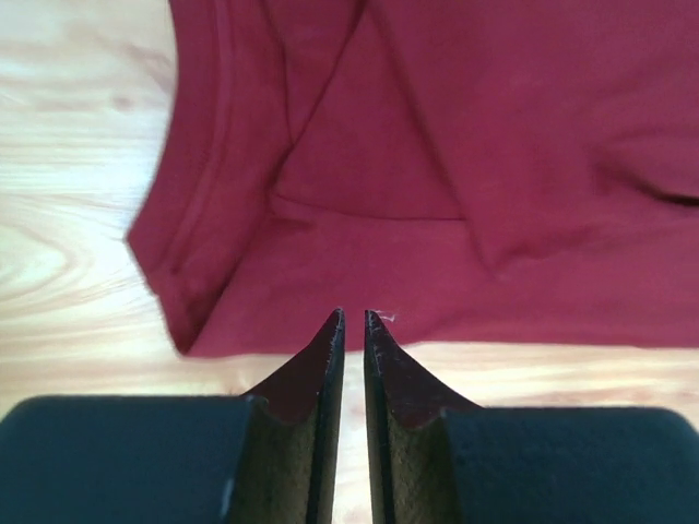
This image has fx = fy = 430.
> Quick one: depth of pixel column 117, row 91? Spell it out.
eighteen centimetres
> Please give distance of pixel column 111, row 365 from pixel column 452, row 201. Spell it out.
twenty centimetres
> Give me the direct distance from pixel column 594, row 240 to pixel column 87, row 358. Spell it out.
thirty centimetres
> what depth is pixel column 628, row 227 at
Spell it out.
twenty-six centimetres
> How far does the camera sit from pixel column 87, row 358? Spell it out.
twenty-two centimetres
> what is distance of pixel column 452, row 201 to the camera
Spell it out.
twenty-three centimetres
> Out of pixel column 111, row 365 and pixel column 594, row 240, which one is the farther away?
pixel column 594, row 240
